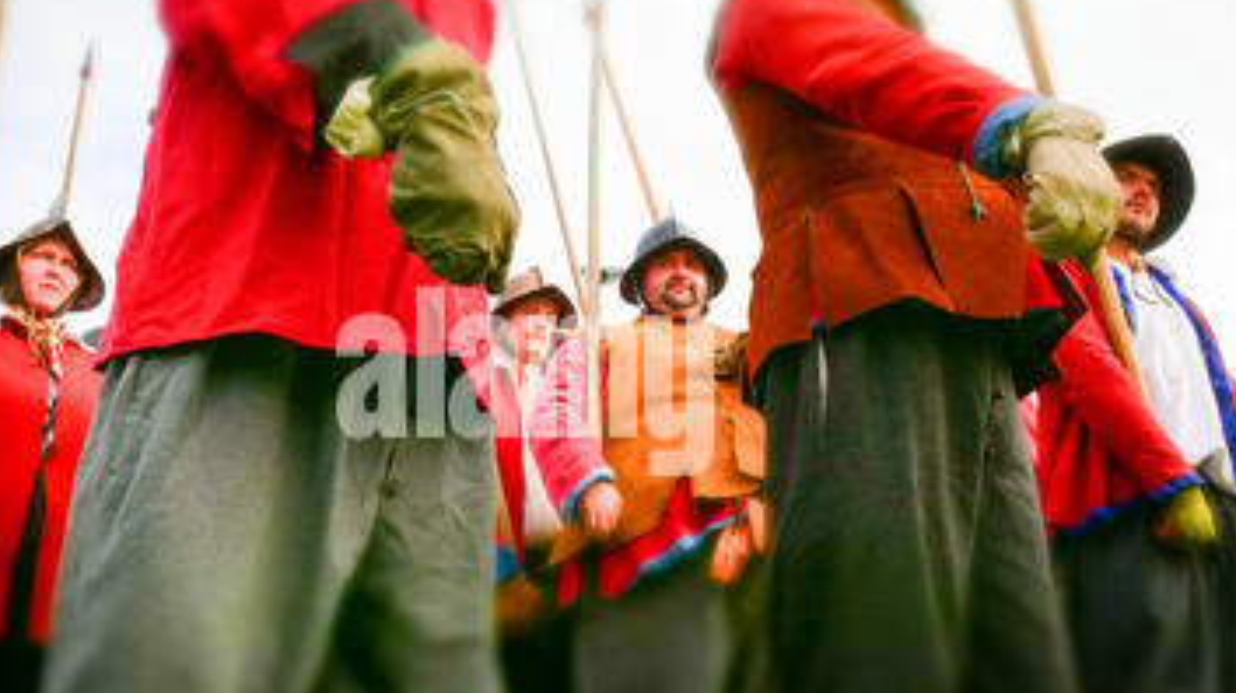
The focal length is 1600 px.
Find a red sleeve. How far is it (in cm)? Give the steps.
Position in the image: (852, 61)
Endpoints: (726, 5), (982, 120)
Span in the image = √((982 - 726)² + (120 - 5)²) = 281 px
Real span ≈ 40.8 cm
Depth = focal length × real span / span in the image = 1600 × 40.8 / 281 = 232.3 cm
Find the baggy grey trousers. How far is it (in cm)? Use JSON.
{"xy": [912, 593], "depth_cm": 224.6}
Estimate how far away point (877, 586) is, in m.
2.254
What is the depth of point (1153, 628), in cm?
249.0
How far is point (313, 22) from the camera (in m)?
1.962
